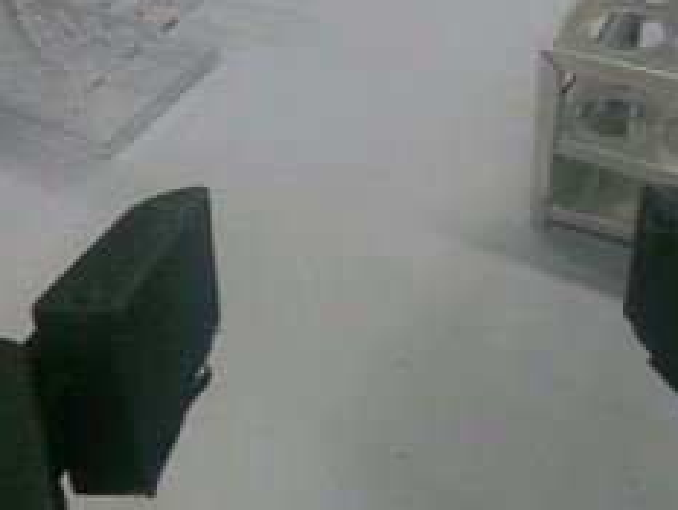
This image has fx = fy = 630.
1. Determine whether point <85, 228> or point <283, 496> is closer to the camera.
point <283, 496>
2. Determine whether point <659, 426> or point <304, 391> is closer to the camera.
point <659, 426>
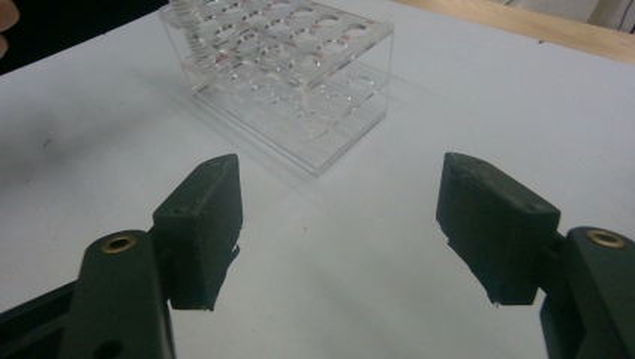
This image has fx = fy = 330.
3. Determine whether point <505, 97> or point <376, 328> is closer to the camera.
point <376, 328>
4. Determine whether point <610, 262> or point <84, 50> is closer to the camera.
point <610, 262>
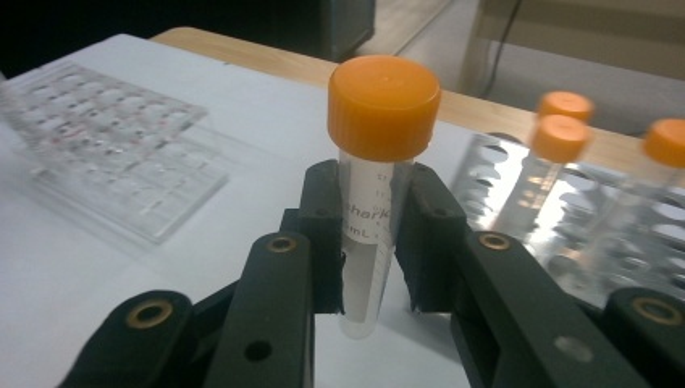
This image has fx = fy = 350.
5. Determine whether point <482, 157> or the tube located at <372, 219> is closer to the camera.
the tube located at <372, 219>
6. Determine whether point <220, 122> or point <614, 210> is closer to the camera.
point <614, 210>
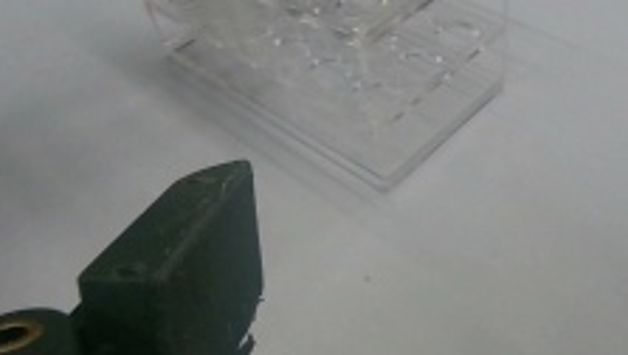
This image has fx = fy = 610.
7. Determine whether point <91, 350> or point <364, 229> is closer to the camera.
point <91, 350>
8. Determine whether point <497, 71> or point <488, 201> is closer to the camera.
point <488, 201>
